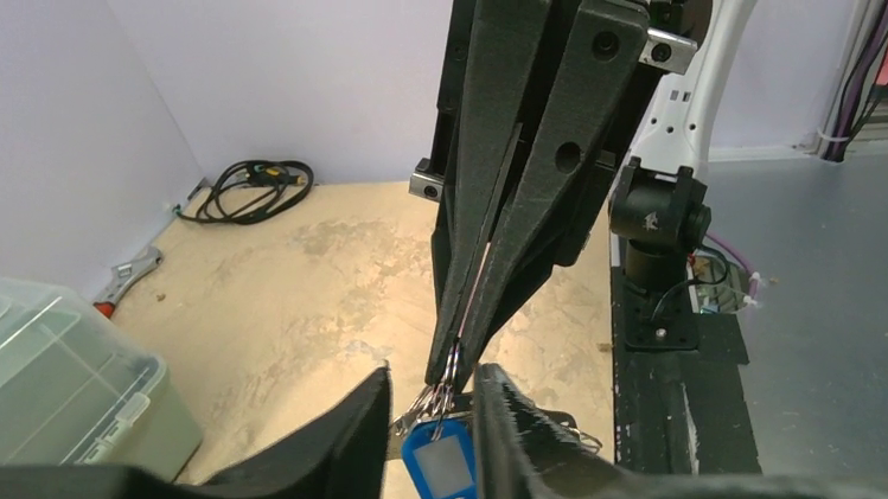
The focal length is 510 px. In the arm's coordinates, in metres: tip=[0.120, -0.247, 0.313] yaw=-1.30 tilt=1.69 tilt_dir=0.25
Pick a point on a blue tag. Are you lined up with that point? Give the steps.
Blue tag: pixel (438, 459)
Spot straight below the gripper: (444, 394)
Offset right in the picture ≈ -0.005 m
Offset up in the picture ≈ -0.012 m
Picture right, in the arm's axes = (cos(yaw), sin(yaw)) = (cos(-1.30), sin(-1.30)) = (0.267, -0.964)
Picture up, in the arm's axes = (-sin(yaw), cos(yaw)) = (0.964, 0.267)
Move = offset right × picture right + offset up × picture up = -0.005 × (0.267, -0.964) + (-0.012) × (0.964, 0.267) = (-0.013, 0.002) m
Goal = tip + move = (0.120, -0.247) + (-0.013, 0.002) = (0.107, -0.245) m
Length of the move = √((-0.013)² + 0.002²) = 0.013 m
Lined up (within 0.02 m)? 0.013 < 0.02, so yes
